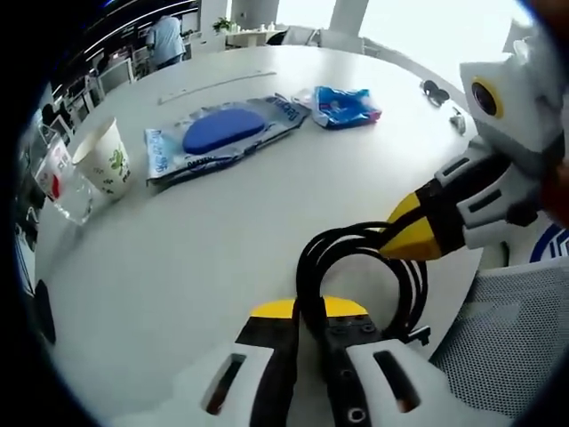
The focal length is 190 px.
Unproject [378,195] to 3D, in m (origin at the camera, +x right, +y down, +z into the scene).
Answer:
(0.083, -0.026, 0.195)

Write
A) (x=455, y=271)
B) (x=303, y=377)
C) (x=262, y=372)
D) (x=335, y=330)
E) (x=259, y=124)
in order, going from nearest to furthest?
(x=262, y=372)
(x=335, y=330)
(x=303, y=377)
(x=455, y=271)
(x=259, y=124)

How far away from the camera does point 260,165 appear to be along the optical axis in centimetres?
19.1

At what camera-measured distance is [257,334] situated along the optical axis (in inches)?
2.63

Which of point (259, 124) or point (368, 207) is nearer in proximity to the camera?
point (368, 207)

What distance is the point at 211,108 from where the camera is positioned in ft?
0.72

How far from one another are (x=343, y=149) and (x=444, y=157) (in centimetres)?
24.5

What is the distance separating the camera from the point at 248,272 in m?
0.14

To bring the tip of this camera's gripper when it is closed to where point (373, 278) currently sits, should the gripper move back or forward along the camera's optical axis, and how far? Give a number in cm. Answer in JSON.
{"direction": "forward", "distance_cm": 2.2}

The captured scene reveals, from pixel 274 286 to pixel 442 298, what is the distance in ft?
0.55

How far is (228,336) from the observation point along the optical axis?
0.353 feet

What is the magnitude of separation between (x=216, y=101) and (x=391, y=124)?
0.33 meters

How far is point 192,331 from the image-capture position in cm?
10.3

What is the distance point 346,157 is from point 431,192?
12.4cm

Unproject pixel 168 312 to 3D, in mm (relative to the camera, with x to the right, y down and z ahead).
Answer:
(-105, 73, 106)

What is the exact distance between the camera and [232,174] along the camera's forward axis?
17.9cm

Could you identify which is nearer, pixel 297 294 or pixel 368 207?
pixel 297 294

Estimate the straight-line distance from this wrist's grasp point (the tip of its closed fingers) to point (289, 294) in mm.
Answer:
12

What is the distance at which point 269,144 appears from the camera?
210 millimetres

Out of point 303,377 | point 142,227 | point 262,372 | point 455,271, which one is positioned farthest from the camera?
point 455,271

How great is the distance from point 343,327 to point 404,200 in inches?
4.30

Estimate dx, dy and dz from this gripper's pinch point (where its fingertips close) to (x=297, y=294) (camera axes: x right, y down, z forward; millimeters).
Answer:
(-1, 5, 5)

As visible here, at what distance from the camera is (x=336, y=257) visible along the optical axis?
0.477ft

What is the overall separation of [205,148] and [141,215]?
0.10 meters

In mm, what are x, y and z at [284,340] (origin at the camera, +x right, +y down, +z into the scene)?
(-8, 49, 65)

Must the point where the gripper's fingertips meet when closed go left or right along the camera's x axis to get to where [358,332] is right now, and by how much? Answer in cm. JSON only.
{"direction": "right", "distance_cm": 2.6}

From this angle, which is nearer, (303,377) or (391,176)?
(303,377)
